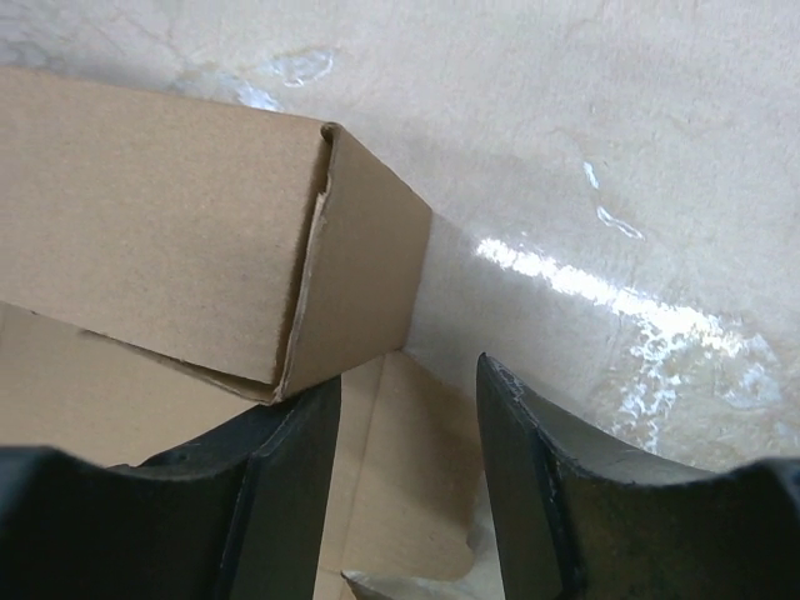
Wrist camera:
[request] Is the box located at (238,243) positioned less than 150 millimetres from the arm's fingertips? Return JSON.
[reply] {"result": true}
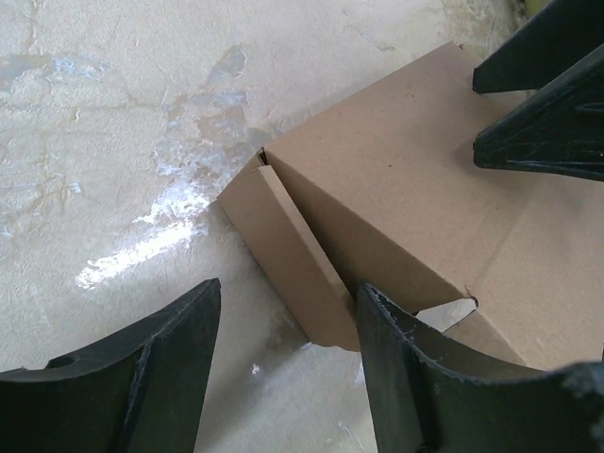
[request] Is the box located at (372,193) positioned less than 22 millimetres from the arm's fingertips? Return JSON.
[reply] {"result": false}
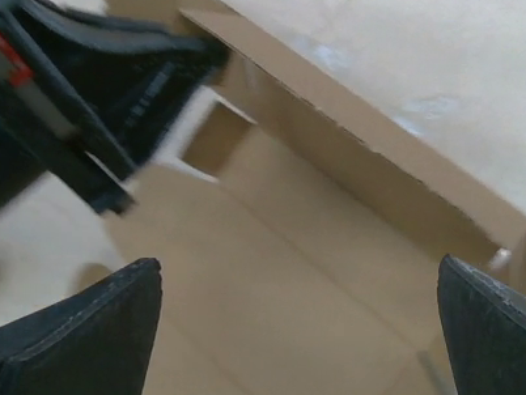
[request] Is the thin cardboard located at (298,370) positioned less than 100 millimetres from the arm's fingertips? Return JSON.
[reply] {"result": false}
